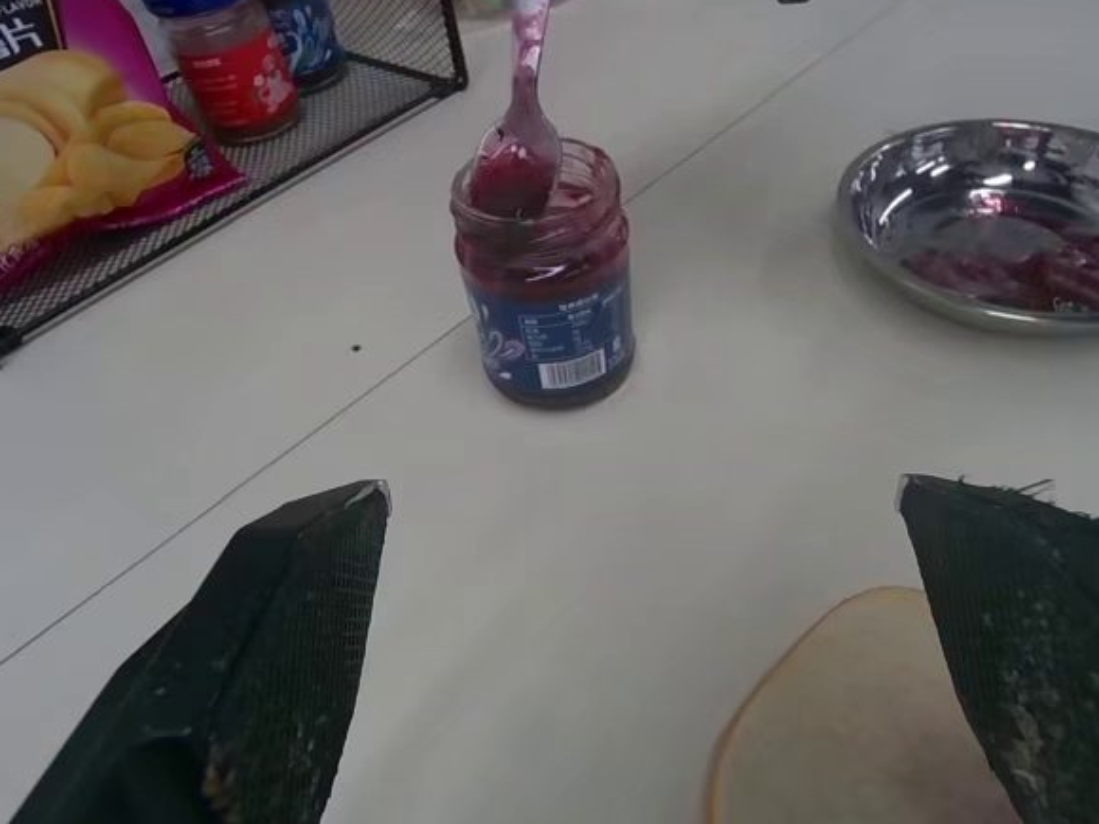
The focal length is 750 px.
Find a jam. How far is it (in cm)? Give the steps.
Pixel: (542, 262)
Opposite edges: (468, 295), (627, 262)
Size in pixels = sqrt((627 - 468)**2 + (295 - 262)**2) = 162 px
Actual size ~ 5.3 cm
Depth = focal length * actual size / size in pixels = 750 * 5.3 / 162 = 24.5 cm
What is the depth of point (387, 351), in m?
0.306
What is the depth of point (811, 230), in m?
0.331
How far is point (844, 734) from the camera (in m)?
0.183
